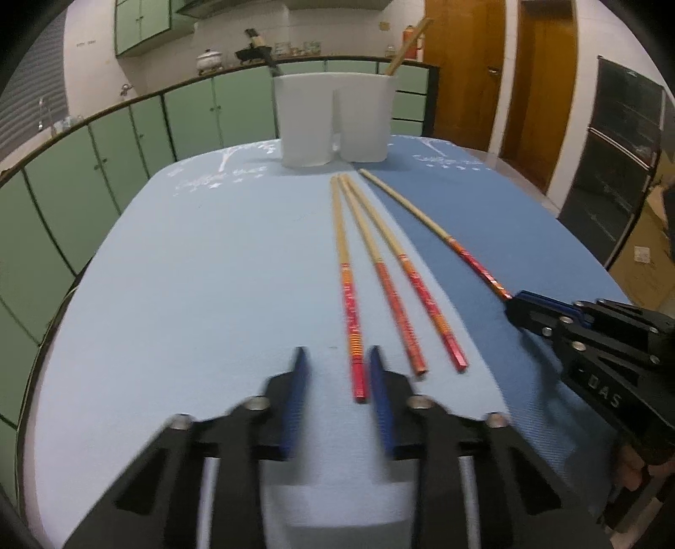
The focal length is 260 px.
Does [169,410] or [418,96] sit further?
[418,96]

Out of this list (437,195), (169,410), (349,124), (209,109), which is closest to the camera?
(169,410)

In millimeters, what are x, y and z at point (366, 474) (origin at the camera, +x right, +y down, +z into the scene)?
(13, 80, 89)

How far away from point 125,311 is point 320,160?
0.903 ft

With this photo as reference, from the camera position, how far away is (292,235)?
0.661 feet

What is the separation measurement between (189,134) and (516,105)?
3057 mm

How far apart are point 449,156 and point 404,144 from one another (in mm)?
80

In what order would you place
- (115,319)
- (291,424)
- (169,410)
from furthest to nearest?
1. (115,319)
2. (169,410)
3. (291,424)

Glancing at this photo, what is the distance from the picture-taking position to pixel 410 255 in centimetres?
18.4

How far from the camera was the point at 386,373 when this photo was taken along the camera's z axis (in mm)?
101

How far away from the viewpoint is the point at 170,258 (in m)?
0.186

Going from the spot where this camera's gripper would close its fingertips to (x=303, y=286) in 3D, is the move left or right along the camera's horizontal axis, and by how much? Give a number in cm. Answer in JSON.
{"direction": "left", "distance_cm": 2.1}

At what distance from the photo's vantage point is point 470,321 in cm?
14.4

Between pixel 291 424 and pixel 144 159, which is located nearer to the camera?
pixel 291 424

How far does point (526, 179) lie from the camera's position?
5.795 ft

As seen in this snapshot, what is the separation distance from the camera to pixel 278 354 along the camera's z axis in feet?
0.429

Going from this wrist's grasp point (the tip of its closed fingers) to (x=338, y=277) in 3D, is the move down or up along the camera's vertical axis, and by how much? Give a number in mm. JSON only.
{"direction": "up", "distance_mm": 41}

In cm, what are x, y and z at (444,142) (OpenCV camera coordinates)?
(21.2, -28.7, 42.3)

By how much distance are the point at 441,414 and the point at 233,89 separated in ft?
6.984

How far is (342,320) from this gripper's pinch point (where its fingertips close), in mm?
22

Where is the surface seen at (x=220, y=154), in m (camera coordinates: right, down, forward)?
(-0.195, -0.220, 0.358)

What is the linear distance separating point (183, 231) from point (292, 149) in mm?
166

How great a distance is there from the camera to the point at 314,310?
0.151 m

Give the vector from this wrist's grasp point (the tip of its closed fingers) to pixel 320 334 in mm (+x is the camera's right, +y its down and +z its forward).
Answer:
(-9, -9, 9)

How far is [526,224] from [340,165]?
0.239 metres

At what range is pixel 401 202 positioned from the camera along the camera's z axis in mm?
236

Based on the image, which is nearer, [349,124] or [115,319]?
[115,319]
